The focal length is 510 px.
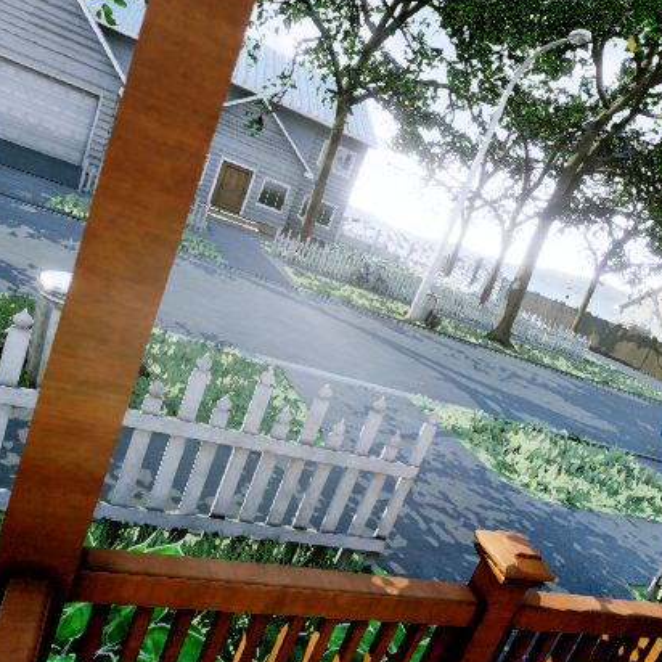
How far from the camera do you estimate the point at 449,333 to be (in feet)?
56.1

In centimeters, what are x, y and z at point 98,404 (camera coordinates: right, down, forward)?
(-37, 12, 80)

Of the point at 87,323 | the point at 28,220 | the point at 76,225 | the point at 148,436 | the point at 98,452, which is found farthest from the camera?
the point at 76,225

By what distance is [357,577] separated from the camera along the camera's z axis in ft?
3.93

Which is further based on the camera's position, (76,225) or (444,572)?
(76,225)

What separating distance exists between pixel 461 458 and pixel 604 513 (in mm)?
1846

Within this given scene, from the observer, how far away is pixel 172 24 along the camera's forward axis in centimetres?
67

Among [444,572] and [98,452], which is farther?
[444,572]

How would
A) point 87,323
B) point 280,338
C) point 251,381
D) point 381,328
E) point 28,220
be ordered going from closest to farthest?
1. point 87,323
2. point 251,381
3. point 280,338
4. point 28,220
5. point 381,328

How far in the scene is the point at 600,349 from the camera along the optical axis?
3785 centimetres

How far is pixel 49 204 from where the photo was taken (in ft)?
41.4

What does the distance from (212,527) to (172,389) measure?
236cm

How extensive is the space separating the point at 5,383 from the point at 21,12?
1832 centimetres

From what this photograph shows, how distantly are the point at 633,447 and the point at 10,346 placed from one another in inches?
481

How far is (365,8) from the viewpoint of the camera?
1876cm

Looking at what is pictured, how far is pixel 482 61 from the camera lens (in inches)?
725

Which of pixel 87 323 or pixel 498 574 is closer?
pixel 87 323

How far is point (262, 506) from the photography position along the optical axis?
3.83m

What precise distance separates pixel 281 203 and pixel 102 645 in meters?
23.9

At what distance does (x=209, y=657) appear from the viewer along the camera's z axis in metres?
1.10

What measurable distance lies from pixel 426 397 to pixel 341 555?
17.0 feet

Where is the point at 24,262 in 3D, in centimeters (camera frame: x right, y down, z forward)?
(-461, -103, 758)

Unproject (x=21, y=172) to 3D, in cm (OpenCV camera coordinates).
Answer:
(-940, -480, 1524)
